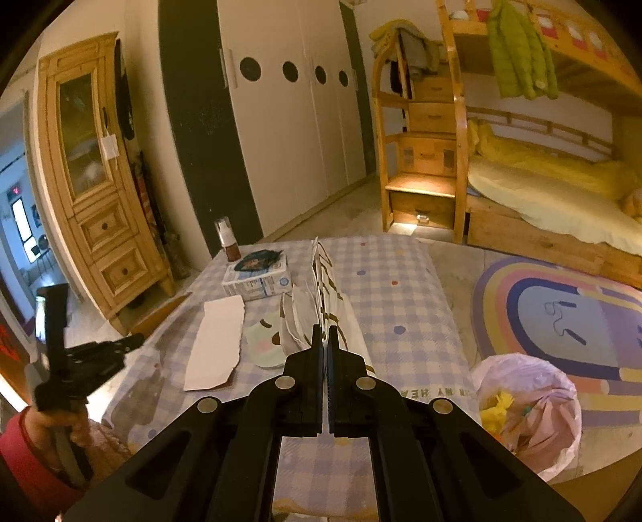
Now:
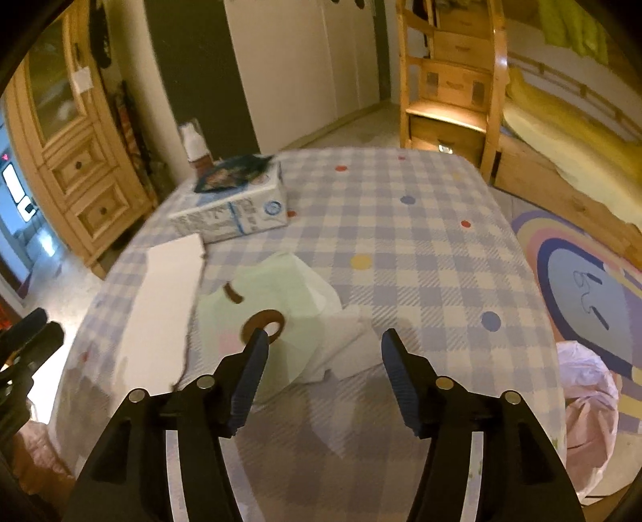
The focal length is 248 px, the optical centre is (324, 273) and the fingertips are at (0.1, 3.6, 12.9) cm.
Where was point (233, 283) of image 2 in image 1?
[264, 319]
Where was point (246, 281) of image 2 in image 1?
[271, 319]
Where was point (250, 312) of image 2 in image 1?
[275, 332]
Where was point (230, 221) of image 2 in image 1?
[260, 288]
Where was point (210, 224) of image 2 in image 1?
[248, 290]
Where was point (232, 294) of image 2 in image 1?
[265, 324]
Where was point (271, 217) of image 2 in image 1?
[282, 287]
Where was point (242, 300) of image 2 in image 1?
[271, 326]
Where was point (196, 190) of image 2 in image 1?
[236, 269]
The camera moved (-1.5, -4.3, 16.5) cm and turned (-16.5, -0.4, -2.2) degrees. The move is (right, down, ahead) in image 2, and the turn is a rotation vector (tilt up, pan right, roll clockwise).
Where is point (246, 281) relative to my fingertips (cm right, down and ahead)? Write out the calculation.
Match in image 1: (271, 319)
Lens distortion: small
Without the rotation = (271, 319) rotated by (16.5, 0.4, 2.2) degrees = (273, 245)
Shift in y = 245 − 281 = -36 px
Pixels from centre = 245 − 273 = -28 px
Depth = (focal length × move down − pixels from centre × move ahead) ÷ shift = (248 × (-4.3) − (-28) × 16.5) ÷ (-36) = (-1066.4 − (-462)) ÷ (-36) = -604.4 ÷ (-36) = 16.8 cm
Right of the camera ≈ -5.5 cm
Down from the camera ≈ 0.5 cm
Offset = (right, down, depth) − fingertips = (-5.5, 0.5, 16.8) − (0.1, 3.6, 12.9) = (-5.6, -3.1, 3.9) cm
Is that point where the fingertips would close? no
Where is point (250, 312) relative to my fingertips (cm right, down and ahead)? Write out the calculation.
Match in image 1: (275, 332)
Lens distortion: small
Without the rotation = (275, 332) rotated by (16.5, 0.4, 2.2) degrees = (277, 258)
Shift in y = 258 − 312 = -54 px
Pixels from centre = 258 − 273 = -15 px
Depth = (focal length × move down − pixels from centre × move ahead) ÷ shift = (248 × (-4.3) − (-15) × 16.5) ÷ (-54) = (-1066.4 − (-247.5)) ÷ (-54) = -818.9 ÷ (-54) = 15.2 cm
Right of the camera ≈ -4.7 cm
Down from the camera ≈ 2.5 cm
Offset = (right, down, depth) − fingertips = (-4.7, 2.5, 15.2) − (0.1, 3.6, 12.9) = (-4.8, -1.1, 2.3) cm
Is that point where the fingertips would close? no
